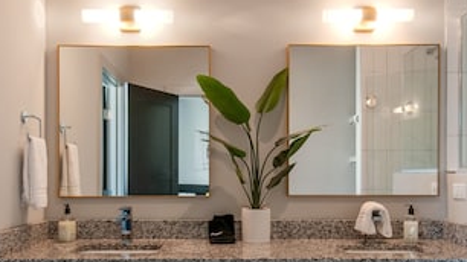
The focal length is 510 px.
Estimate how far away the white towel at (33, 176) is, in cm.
218.2
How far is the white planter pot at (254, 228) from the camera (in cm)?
238.9
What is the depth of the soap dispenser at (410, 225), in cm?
247.1
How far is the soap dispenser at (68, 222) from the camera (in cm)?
239.6
